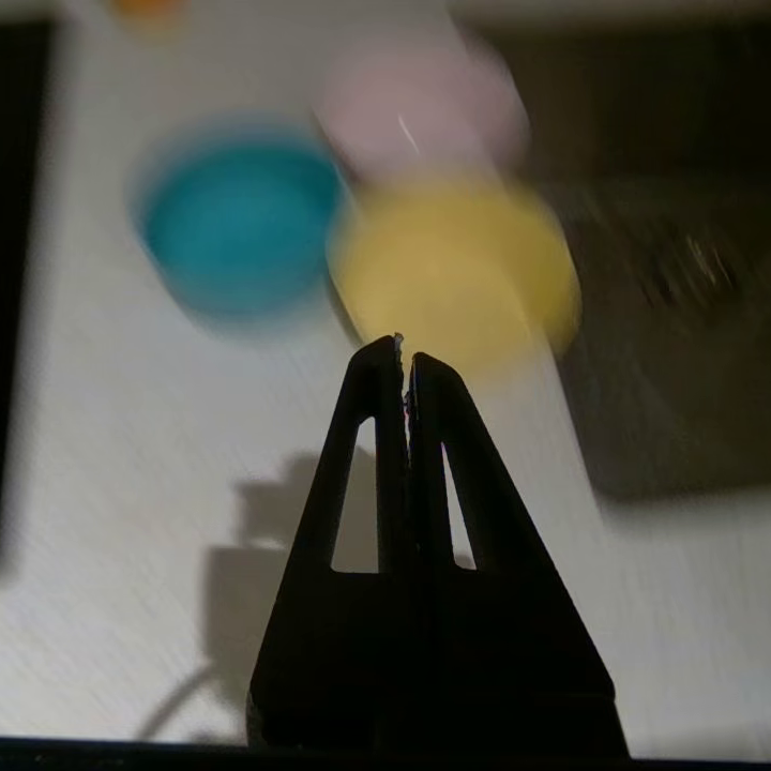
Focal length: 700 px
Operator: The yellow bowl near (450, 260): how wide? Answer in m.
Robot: Approximately 0.125 m.
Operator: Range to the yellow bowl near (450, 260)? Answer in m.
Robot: 0.420 m.
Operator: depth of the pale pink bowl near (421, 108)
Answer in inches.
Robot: Approximately 19.0 in.
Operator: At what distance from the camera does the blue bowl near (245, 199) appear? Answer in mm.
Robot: The camera is 439 mm from the blue bowl near (245, 199).
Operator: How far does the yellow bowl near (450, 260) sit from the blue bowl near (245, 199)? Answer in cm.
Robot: Around 13.3 cm, point to point.
